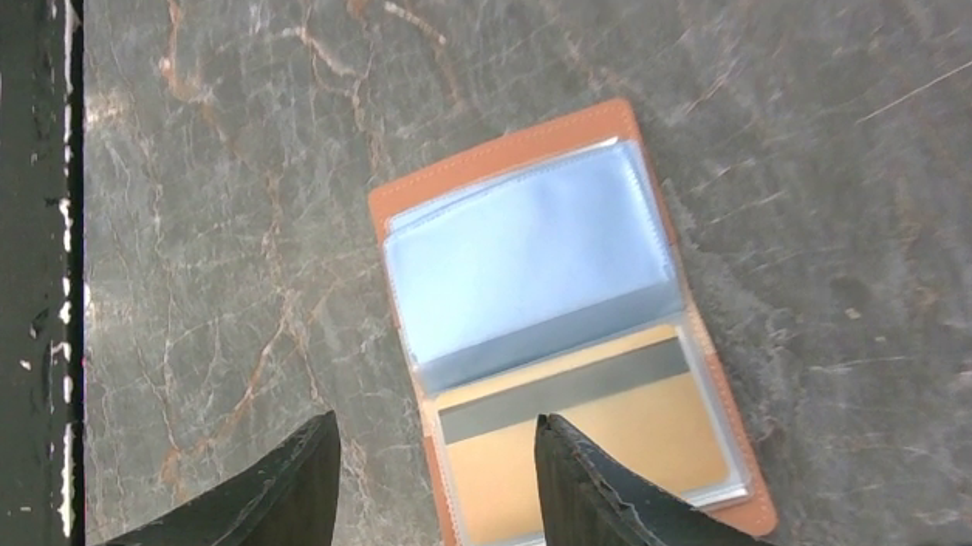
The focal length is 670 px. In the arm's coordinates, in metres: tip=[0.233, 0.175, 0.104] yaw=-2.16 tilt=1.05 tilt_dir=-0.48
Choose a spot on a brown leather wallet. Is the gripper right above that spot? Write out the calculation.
Brown leather wallet: pixel (598, 124)
Going straight down, the gripper lands at: (484, 437)
Error right in the image ≈ 0.042 m
Error up in the image ≈ 0.112 m
Image right, in the arm's axes = (cos(yaw), sin(yaw)) = (cos(-2.16), sin(-2.16)) = (-0.556, -0.831)
Image up, in the arm's axes = (-sin(yaw), cos(yaw)) = (0.831, -0.556)
Move = error right · image right + error up · image up = 0.042 · (-0.556, -0.831) + 0.112 · (0.831, -0.556) = (0.070, -0.097) m
Goal = tip + move = (0.233, 0.175) + (0.070, -0.097) = (0.303, 0.078) m
Distance to move = √(0.070² + (-0.097)²) = 0.120 m
Lined up (within 0.02 m)? 0.120 ≥ 0.02, so no
